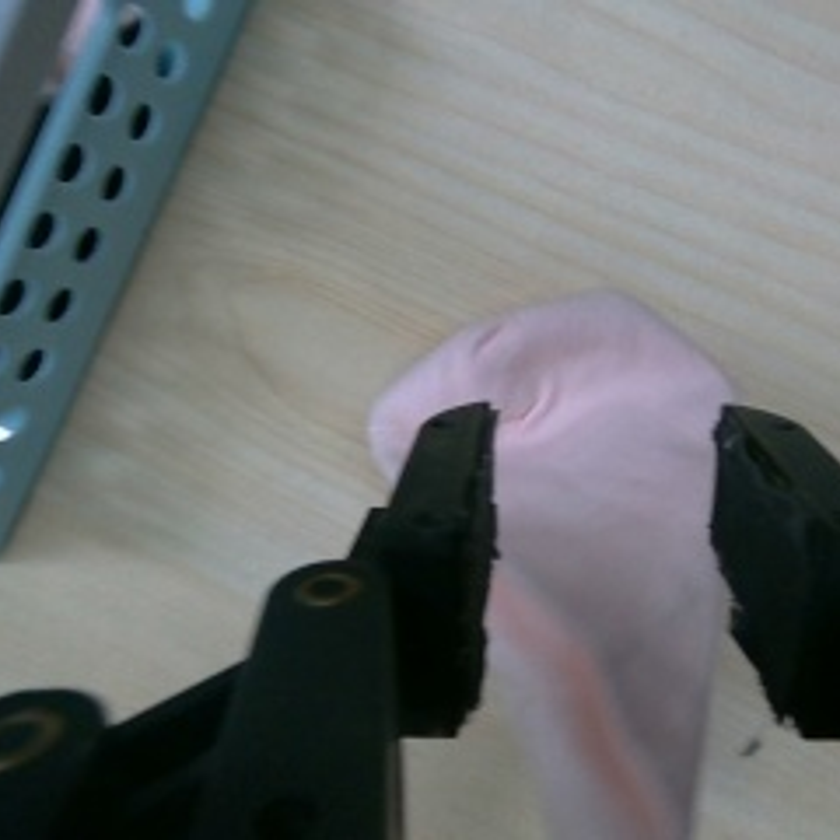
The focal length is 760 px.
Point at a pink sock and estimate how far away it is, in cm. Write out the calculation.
Position in the image: (607, 393)
Edge pixels: (504, 319), (703, 748)
Size in pixels = sqrt((703 - 504)^2 + (748 - 319)^2) = 473 px
Real size: about 11.7 cm
Distance = focal length * real size / size in pixels = 760 * 11.7 / 473 = 18.8 cm
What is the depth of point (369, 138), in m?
0.191
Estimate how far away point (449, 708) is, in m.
0.079
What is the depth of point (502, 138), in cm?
19.0
